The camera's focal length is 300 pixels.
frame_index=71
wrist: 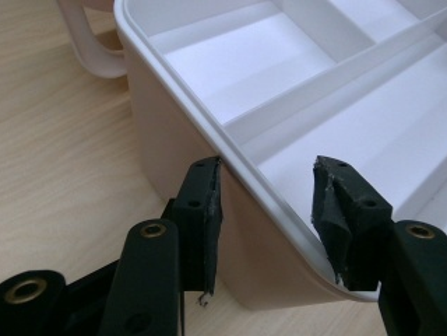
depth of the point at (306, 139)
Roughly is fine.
0.18 meters
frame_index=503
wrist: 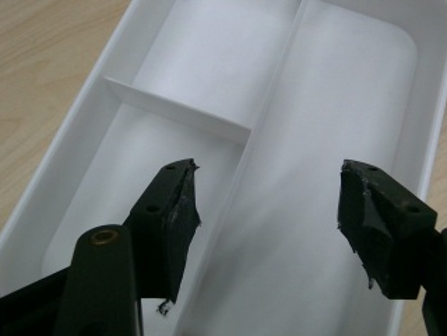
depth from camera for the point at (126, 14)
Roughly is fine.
0.16 meters
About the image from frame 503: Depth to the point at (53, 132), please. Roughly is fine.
0.17 meters
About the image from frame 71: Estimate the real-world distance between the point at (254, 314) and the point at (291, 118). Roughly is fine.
0.13 meters
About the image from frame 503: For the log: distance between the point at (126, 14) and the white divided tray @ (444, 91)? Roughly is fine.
0.16 meters
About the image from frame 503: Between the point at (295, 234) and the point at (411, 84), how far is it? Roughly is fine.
0.11 meters
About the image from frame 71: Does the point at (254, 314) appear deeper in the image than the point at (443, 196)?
yes
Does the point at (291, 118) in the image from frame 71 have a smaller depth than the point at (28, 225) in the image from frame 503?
no
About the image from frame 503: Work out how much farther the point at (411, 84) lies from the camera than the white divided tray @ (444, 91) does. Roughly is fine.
0.03 meters
